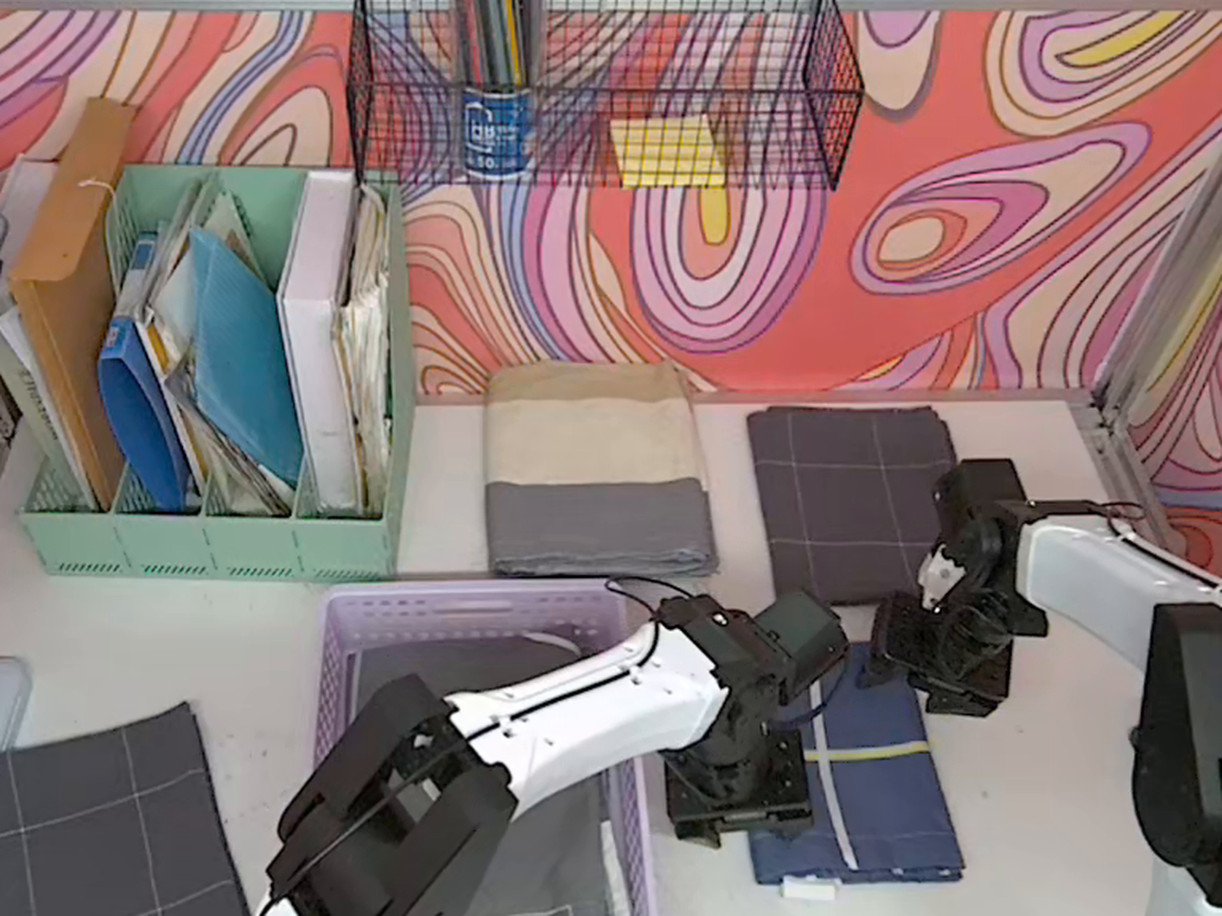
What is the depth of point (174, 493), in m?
1.07
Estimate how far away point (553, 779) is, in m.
0.60
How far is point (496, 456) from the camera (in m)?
1.17
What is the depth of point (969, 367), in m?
1.25
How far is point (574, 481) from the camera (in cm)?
115.6
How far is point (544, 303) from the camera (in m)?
1.18
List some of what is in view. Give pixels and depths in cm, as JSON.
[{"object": "white binder in organizer", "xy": [316, 281], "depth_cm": 94.9}, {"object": "blue folder in organizer", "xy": [133, 389], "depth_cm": 97.0}, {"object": "brown envelope folder", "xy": [70, 271], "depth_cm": 84.5}, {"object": "yellow sticky notes", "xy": [689, 147], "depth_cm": 92.9}]
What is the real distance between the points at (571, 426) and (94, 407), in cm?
46.7
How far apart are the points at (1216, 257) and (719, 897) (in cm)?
75.6
